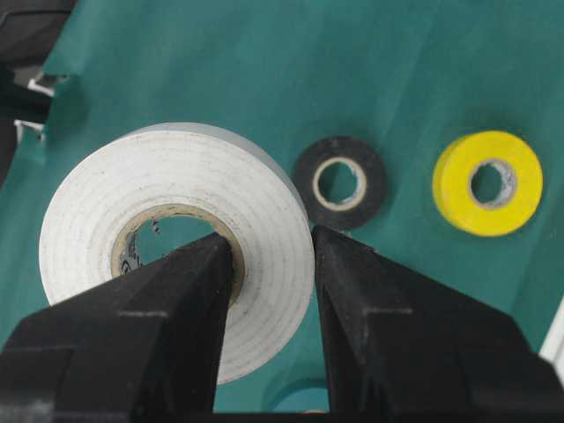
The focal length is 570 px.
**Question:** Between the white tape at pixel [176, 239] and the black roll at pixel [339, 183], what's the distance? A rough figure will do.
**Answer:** 121 mm

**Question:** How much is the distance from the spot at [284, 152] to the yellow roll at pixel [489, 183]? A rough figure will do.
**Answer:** 148 mm

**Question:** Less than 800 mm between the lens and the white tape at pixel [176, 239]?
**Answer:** yep

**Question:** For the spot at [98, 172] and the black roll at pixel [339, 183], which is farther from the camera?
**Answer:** the black roll at pixel [339, 183]

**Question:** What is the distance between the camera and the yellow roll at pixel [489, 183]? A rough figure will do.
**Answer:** 407 mm

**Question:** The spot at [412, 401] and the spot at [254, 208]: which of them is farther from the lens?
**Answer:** the spot at [254, 208]

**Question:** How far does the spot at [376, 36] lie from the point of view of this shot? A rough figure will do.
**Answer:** 390 mm

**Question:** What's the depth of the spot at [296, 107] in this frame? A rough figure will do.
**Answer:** 394 mm

